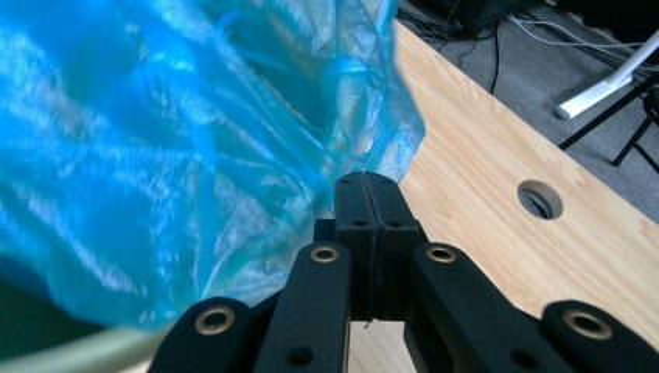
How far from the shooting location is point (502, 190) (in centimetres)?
36.5

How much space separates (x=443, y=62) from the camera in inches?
18.70

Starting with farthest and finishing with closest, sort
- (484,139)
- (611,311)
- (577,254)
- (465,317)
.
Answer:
(484,139)
(577,254)
(611,311)
(465,317)

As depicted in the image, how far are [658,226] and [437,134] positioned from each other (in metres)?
0.250

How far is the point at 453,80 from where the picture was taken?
45.7 cm

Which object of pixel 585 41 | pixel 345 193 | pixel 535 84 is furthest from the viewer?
pixel 585 41

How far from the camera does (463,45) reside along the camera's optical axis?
1561 millimetres

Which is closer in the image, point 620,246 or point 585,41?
point 620,246

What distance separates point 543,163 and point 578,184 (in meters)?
0.043

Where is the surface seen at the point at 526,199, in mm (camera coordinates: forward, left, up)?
(362, -212, -15)

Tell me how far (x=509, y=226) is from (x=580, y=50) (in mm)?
1800

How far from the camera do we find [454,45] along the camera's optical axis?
5.100 ft

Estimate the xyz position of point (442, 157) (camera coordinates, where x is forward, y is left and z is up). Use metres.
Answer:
(0.381, -0.128, 0.032)

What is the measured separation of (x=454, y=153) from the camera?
0.386 m

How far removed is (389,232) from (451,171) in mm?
318

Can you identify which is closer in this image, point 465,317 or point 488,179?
point 465,317

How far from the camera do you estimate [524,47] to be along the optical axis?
1603mm

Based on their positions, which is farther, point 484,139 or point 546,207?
point 484,139

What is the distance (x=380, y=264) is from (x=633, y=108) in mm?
1911

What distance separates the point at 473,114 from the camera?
1.394ft

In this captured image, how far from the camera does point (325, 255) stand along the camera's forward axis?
7.5 centimetres

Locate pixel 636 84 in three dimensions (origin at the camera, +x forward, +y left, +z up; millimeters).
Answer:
(1493, -1367, 451)
